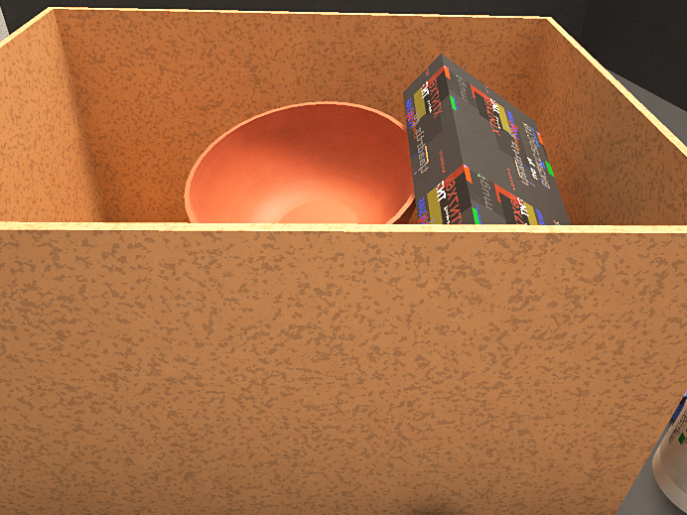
> Can you tell me whether the bowl at [306, 169] or the point at [274, 468] is closer to the camera?
1. the point at [274, 468]
2. the bowl at [306, 169]
1
> The point at [304, 57] is how far from the camera?
1. 19 inches
2. 9 inches
1
> Compute the depth of the point at [43, 125] in camera coordinates.
1. 17 inches
2. 34 inches
3. 67 inches
4. 131 inches
1
> The point at [17, 472] or the point at [215, 296]: which one is farther away from the camera?
1. the point at [215, 296]
2. the point at [17, 472]
2
